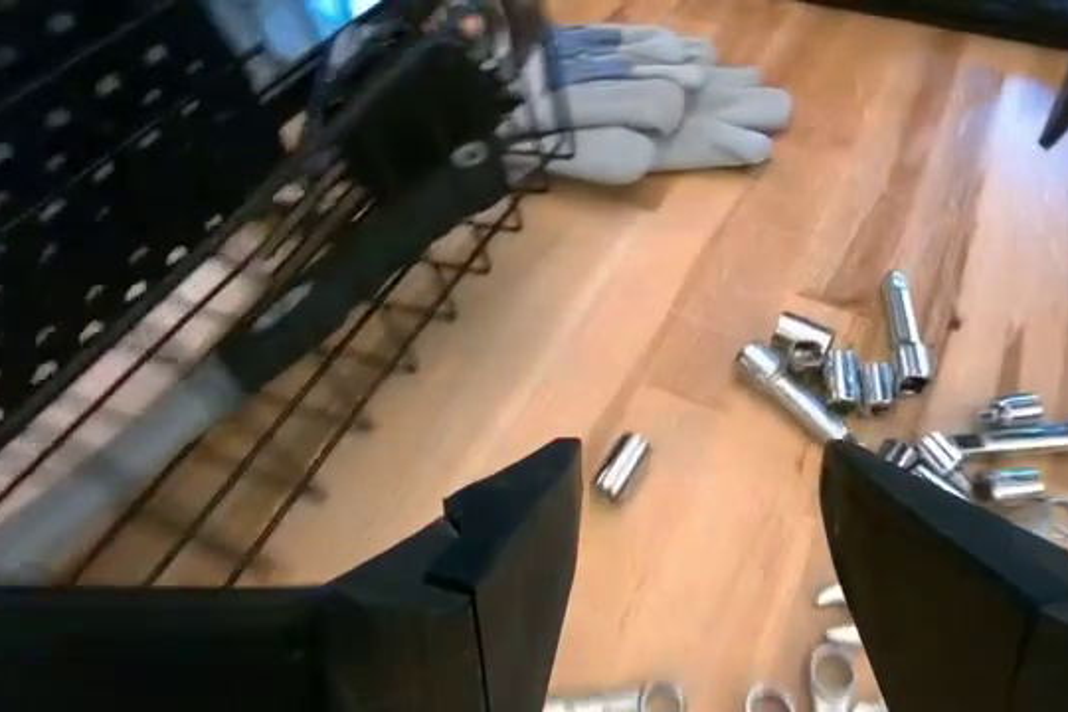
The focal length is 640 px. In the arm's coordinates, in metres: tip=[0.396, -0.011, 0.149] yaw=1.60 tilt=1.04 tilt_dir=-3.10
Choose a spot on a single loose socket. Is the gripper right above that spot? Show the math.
Single loose socket: at (620, 465)
Spot straight below the gripper: (665, 689)
Error right in the image ≈ -0.017 m
Error up in the image ≈ 0.081 m
Image right, in the arm's axes = (cos(yaw), sin(yaw)) = (cos(1.60), sin(1.60)) = (-0.029, 1.000)
Image up, in the arm's axes = (-sin(yaw), cos(yaw)) = (-1.000, -0.029)
Move = error right * image right + error up * image up = -0.017 * (-0.029, 1.000) + 0.081 * (-1.000, -0.029) = (-0.081, -0.019) m
Target = tip + move = (0.396, -0.011) + (-0.081, -0.019) = (0.315, -0.030) m
Length of the move = sqrt((-0.081)^2 + (-0.019)^2) = 0.083 m
Lined up (within 0.02 m)? 0.083 >= 0.02, so no
